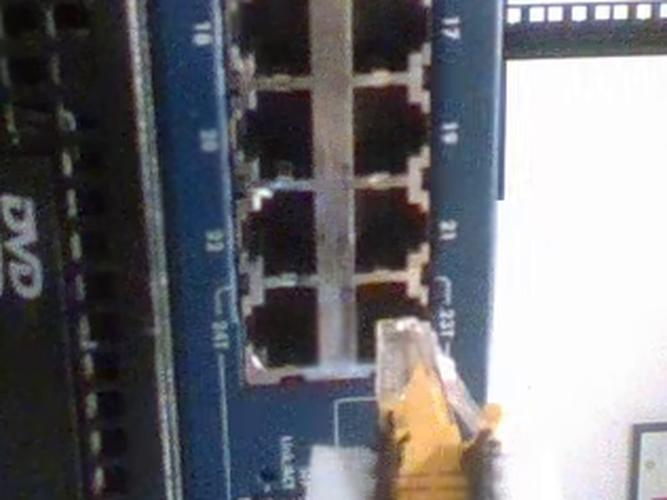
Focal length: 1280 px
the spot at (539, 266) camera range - 362 cm
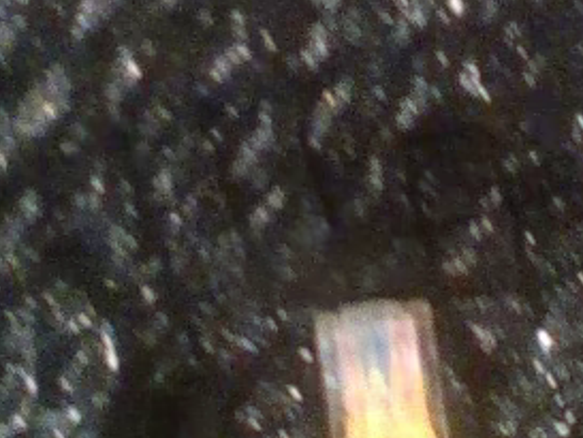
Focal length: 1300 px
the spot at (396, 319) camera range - 14 cm
